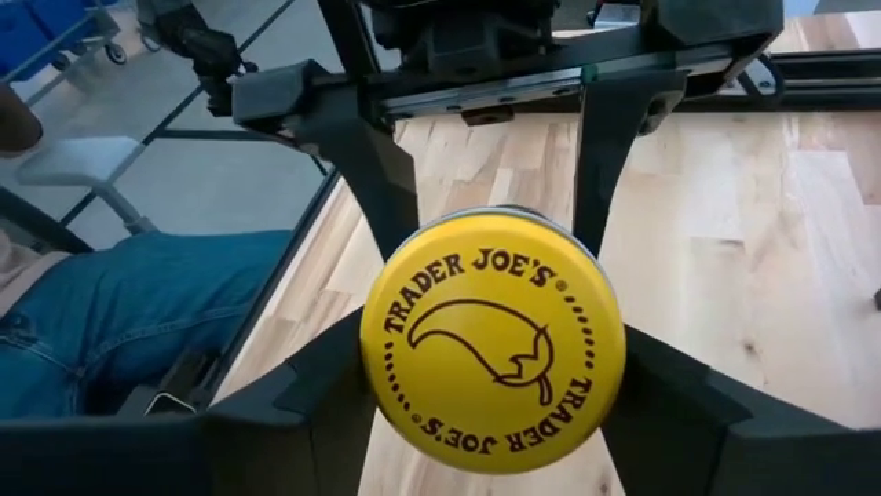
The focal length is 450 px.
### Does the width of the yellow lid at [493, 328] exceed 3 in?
no

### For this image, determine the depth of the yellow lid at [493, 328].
~3 in

